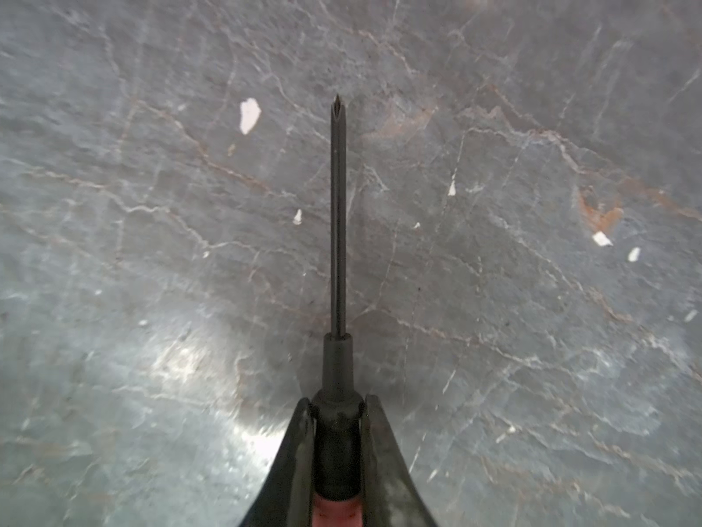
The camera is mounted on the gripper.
Which of the two, point (437, 83) or point (666, 401), is further from the camera?
That's point (666, 401).
Compute the depth of point (94, 130) in camera coordinates.
Somewhere near 85 mm.
How far is point (662, 149) from where the picture was taken?
Maybe 106 mm.
Measure how far point (666, 401) and point (463, 149) are from each other.
roughly 119 mm
Can you tell how far point (463, 149) is from the camera?
Point (463, 149) sits about 98 mm away.
How far is point (365, 346) from me, looking through this camera?
I'd say 103 mm.
At what distance from the camera does point (638, 193) appear?
107 mm.
I need the actual distance from point (437, 83) to point (662, 149), not the on-screen one.
It's about 84 mm.
